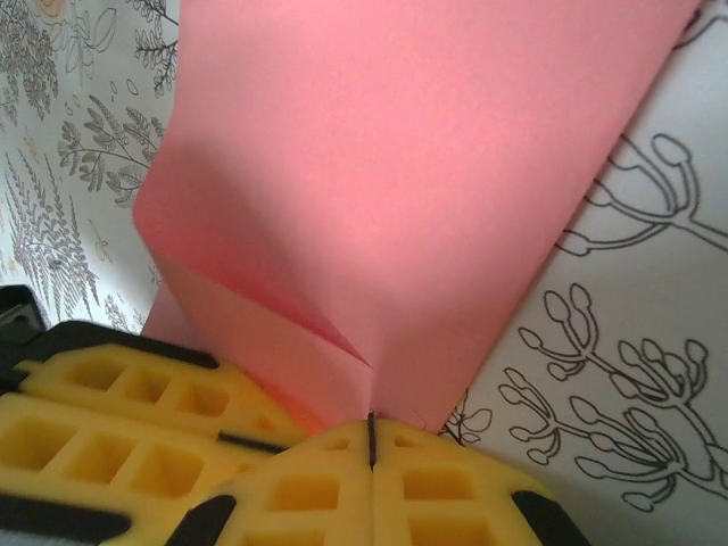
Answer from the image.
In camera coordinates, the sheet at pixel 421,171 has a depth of 0.070 metres.
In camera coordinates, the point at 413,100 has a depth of 0.068 metres.
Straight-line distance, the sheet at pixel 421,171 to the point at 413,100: 0.011 metres.
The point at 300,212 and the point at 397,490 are 0.054 metres apart.
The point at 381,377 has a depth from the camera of 0.087 metres.
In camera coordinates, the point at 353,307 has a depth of 0.087 metres.
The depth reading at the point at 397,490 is 0.063 metres.
